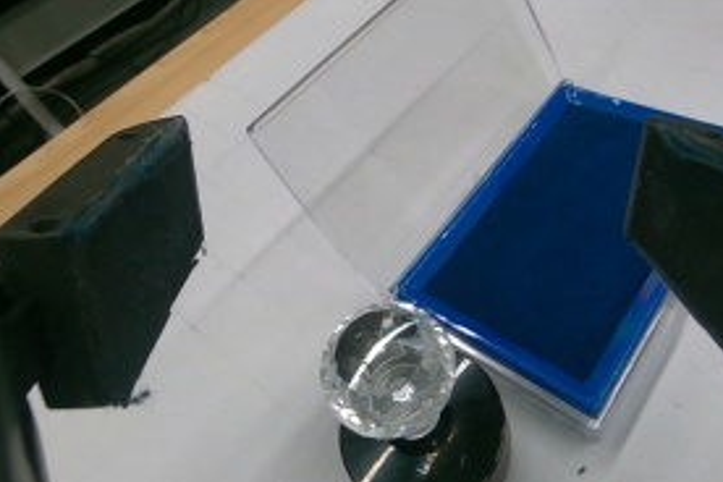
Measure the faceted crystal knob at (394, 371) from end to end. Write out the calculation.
True span ≈ 3.3 cm
Edges: (320, 371), (454, 371)
Span in the image = 454 - 320 = 134 px
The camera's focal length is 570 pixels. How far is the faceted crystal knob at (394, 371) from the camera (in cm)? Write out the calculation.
Depth = focal length * true span / span in the image = 570 * 3.3 / 134 = 14.0 cm
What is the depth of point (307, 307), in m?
0.24
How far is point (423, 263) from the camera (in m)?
0.22
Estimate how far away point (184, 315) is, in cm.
25.4
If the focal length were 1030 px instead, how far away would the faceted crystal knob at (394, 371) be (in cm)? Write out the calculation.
Depth = focal length * true span / span in the image = 1030 * 3.3 / 134 = 25.4 cm
